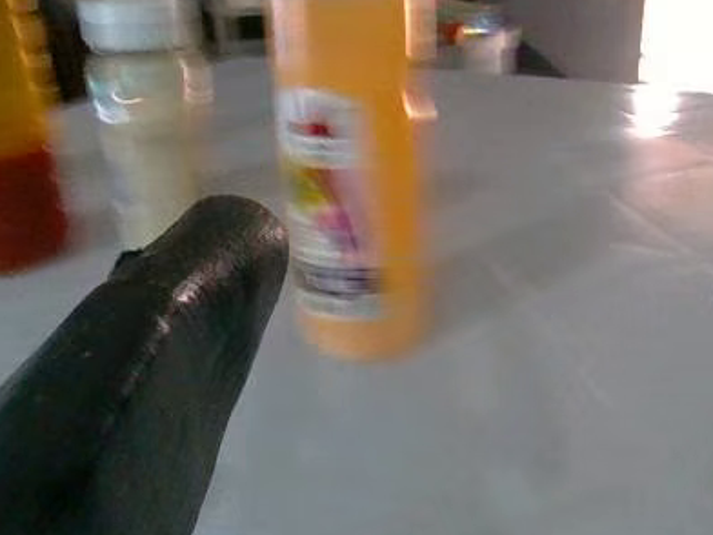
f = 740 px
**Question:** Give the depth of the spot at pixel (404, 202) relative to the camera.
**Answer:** 280 mm

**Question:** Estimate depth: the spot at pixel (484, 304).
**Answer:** 342 mm

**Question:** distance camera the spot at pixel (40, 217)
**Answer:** 399 mm

